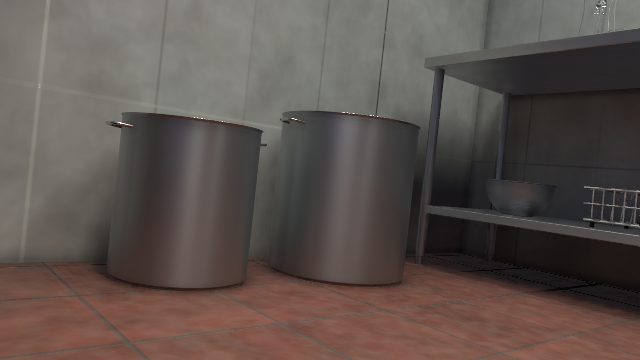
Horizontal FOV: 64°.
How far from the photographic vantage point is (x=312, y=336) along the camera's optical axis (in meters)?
0.945

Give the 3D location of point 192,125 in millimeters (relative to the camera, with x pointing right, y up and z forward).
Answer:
(-290, 124, 1156)

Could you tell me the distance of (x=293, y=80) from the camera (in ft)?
5.815

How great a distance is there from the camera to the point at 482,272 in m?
1.932

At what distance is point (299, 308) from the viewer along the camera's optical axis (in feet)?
3.712

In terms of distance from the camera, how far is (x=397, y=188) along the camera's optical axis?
1.463m

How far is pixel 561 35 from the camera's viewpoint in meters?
2.177

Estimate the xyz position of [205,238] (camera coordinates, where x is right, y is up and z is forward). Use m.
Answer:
(-0.266, -0.136, 1.179)

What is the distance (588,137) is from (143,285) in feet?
5.869

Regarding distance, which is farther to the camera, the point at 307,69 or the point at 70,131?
the point at 307,69

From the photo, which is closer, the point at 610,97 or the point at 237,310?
the point at 237,310

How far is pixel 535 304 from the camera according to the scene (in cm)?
144.9

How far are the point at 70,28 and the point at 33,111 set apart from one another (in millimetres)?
236

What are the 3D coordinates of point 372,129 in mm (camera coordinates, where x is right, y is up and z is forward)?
(146, 140, 1411)

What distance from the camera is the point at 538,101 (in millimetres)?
2233

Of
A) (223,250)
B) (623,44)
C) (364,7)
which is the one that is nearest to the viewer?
(223,250)

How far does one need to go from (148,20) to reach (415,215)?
1355 millimetres

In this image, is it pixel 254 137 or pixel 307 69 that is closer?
pixel 254 137

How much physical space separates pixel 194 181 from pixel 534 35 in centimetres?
179.1

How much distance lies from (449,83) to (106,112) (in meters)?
1.525

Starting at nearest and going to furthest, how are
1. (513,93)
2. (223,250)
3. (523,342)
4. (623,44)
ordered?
(523,342)
(223,250)
(623,44)
(513,93)

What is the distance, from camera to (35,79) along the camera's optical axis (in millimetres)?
1274

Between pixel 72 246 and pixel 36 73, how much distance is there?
45.5 centimetres
